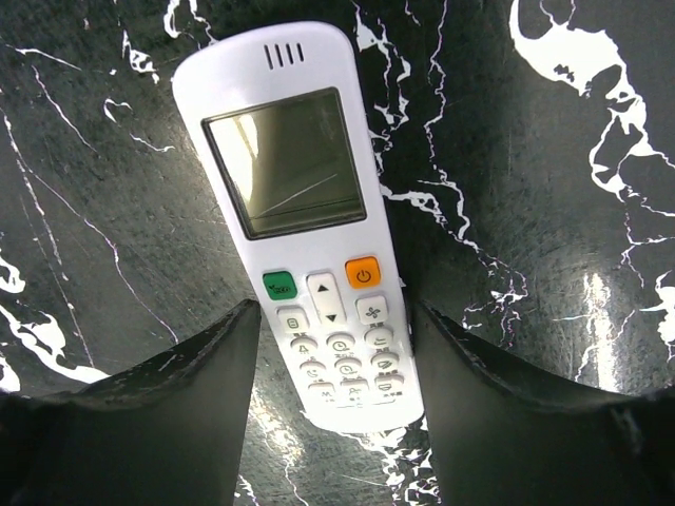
[request] How far away from the viewer does the spot at (18, 198) sit? A rough figure will do.
[reply] 14 cm
[request] the spot at (5, 234) vs the spot at (249, 381), which is further away
[reply] the spot at (5, 234)
[request] So is the spot at (436, 423) further from the camera than 5.5 cm, would you say?
[reply] yep
[request] Quick sanity check: the spot at (131, 136) more than 9 cm out from the camera?
[reply] yep
[request] Estimate the camera's range to the spot at (633, 210). A rough figure will do.
[reply] 13 cm
[request] The spot at (66, 131) — depth? A rough figure will do.
[reply] 13 cm
